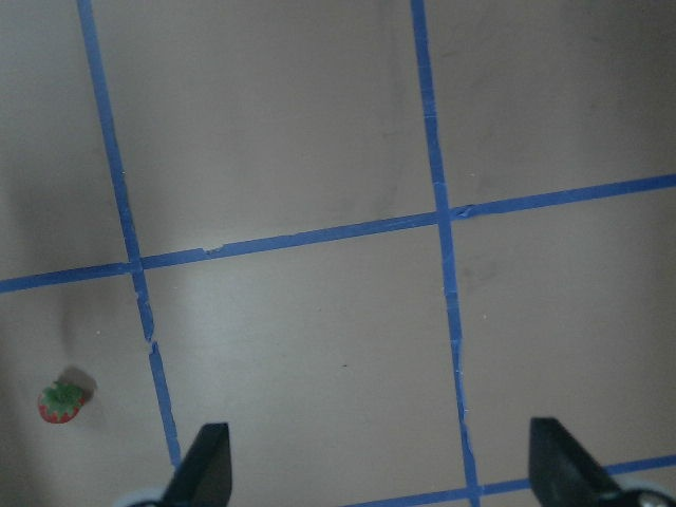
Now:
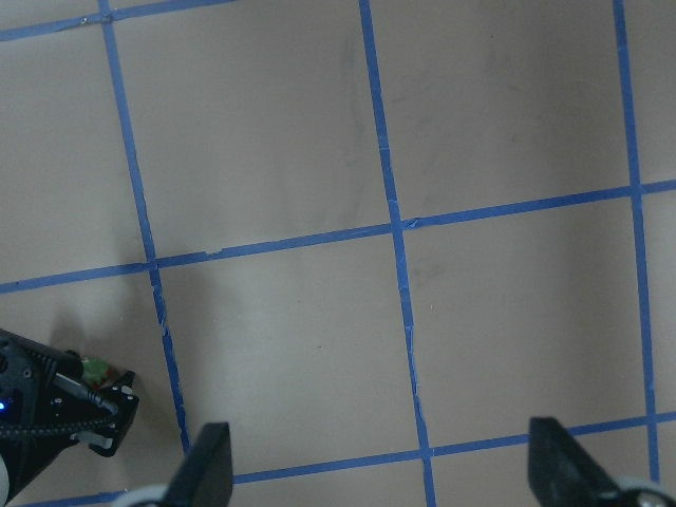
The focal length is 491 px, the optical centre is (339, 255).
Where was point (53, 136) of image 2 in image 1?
[5, 101]
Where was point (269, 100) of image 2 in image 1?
[283, 54]
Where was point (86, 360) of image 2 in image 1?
[53, 385]
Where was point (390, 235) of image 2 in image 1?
[435, 226]
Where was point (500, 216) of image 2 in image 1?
[573, 202]
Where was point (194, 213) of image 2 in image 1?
[188, 200]
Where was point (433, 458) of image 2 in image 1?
[483, 498]
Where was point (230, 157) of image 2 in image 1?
[233, 128]
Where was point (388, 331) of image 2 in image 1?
[430, 346]
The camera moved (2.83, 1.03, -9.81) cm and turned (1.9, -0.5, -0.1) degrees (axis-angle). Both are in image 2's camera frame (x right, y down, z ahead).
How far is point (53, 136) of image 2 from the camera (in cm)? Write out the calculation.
In image 1: (5, 101)
Lens distortion: small
Without the rotation = (5, 101) rotated by (-1.9, 0.5, 0.1) degrees = (15, 119)
Parallax in x = 15 − 53 = -38 px
Pixels from centre = 15 − 339 = -324 px
Depth = (focal length × move right − pixels from centre × move ahead) / parallax = (491 × 2.83 − (-324) × (-9.81)) / (-38) = (1389.53 − 3178.44) / (-38) = -1788.91 / (-38) = 47.1 cm
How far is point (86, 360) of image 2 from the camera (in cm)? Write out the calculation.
In image 1: (53, 385)
Lens distortion: small
Without the rotation = (53, 385) rotated by (-1.9, 0.5, 0.1) degrees = (56, 401)
Parallax in y = 401 − 360 = 41 px
Pixels from centre = 401 − 255 = 146 px
Depth = (focal length × move down − pixels from centre × move ahead) / parallax = (491 × 1.03 − 146 × (-9.81)) / 41 = (505.73 − (-1432.26)) / 41 = 1937.99 / 41 = 47.3 cm
